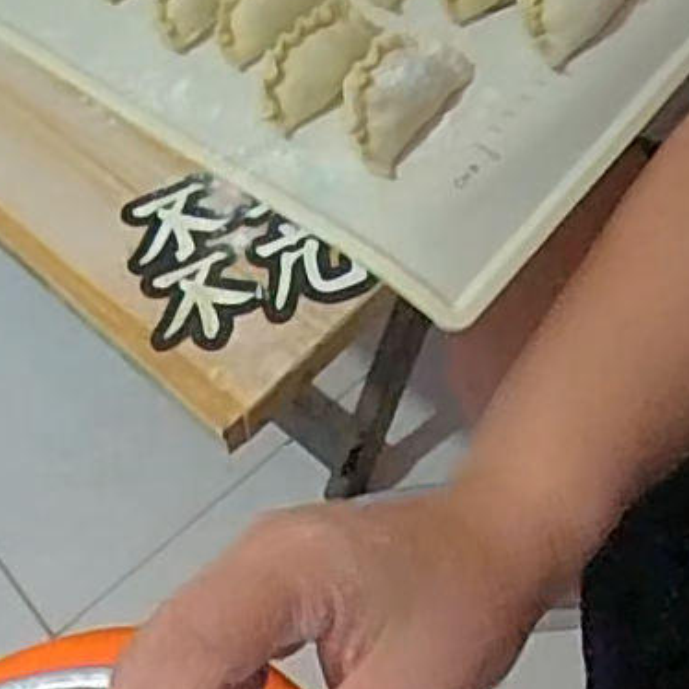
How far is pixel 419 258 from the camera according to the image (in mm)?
346

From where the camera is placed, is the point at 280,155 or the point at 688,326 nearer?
the point at 688,326

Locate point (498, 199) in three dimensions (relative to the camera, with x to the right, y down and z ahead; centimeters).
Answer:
(5.2, -4.9, 35.6)

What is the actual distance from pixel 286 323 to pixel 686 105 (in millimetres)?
175

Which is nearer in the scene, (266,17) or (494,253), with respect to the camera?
(494,253)

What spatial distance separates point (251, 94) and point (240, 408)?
130mm

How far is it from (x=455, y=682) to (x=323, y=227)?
15.3cm

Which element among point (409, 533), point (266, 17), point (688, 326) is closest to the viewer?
point (409, 533)

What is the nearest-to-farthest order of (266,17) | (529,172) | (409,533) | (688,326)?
1. (409,533)
2. (688,326)
3. (529,172)
4. (266,17)

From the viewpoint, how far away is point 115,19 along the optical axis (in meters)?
0.417

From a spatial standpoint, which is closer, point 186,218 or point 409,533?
point 409,533

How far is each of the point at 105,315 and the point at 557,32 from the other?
0.627 feet

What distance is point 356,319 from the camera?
1.112 feet

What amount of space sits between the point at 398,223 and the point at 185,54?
0.120 m

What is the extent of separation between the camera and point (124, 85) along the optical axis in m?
0.396

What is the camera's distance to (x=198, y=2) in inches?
15.88

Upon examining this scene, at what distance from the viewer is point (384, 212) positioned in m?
0.352

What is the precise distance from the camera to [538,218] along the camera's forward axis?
356 millimetres

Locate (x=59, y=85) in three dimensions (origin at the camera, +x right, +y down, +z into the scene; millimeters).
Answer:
(-110, -100, 400)

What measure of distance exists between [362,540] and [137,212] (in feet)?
0.519

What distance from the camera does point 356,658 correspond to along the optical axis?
0.269m

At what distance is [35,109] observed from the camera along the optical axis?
0.393 meters

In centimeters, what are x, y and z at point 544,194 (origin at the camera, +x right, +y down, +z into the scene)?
(6.9, -5.2, 36.1)
